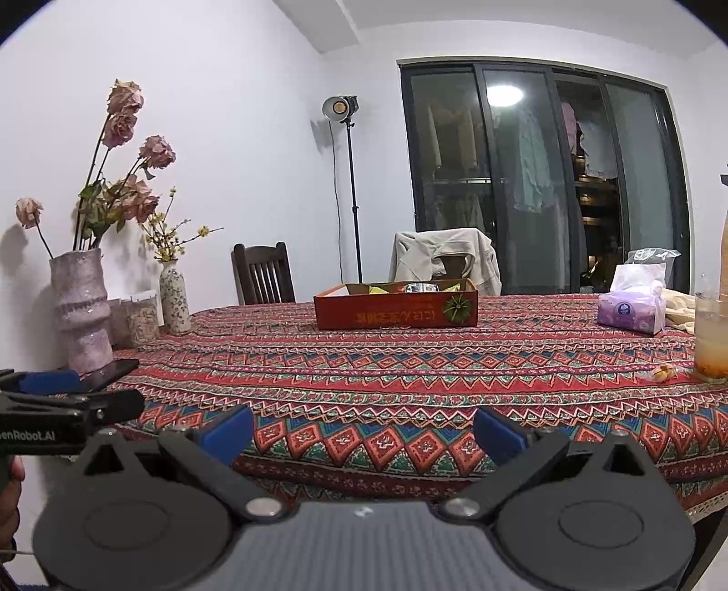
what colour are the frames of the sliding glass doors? black or dark grey
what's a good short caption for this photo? gripper facing a dining table
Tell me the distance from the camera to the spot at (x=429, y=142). 7.1 ft.
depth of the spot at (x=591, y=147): 7.5 ft.
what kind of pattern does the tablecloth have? it has rows of diamonds, zigzags and other geometric shapes.
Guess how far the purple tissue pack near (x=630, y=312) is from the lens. 1.6 ft.
